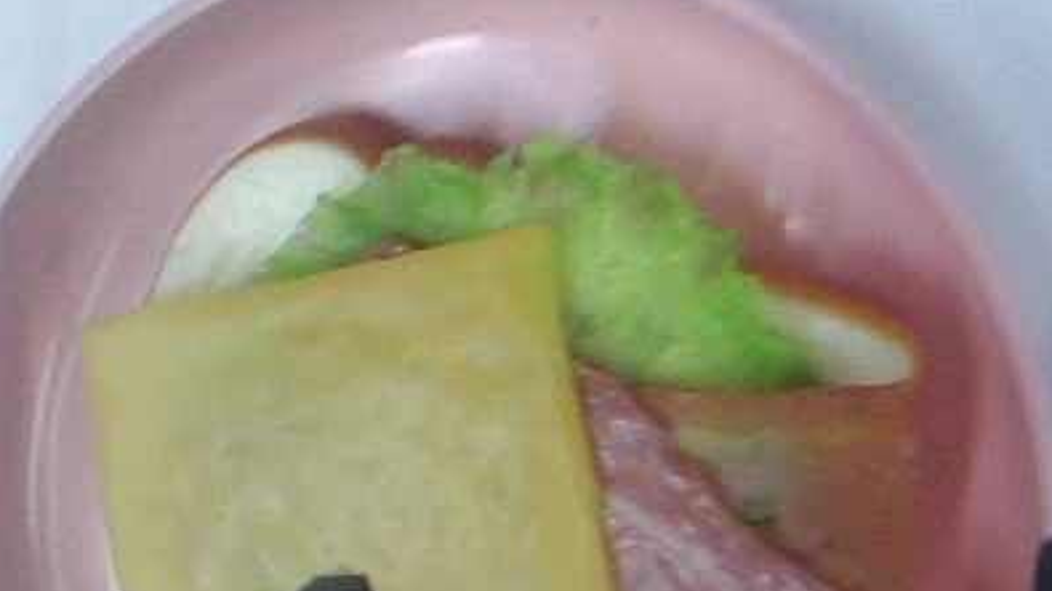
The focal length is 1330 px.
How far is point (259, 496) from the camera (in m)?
0.23
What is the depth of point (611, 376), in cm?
22.4
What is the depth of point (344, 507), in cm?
23.0
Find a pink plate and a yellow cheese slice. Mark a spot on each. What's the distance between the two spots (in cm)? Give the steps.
Pink plate: pixel (470, 30), depth: about 24.4 cm
Yellow cheese slice: pixel (374, 421), depth: about 22.6 cm
Gap across the image: about 7.1 cm
Depth gap = 24.4 - 22.6 = 1.8 cm
Total distance = sqrt(gap across the image^2 + depth gap^2) = sqrt(7.1^2 + 1.8^2) = 7.3 cm
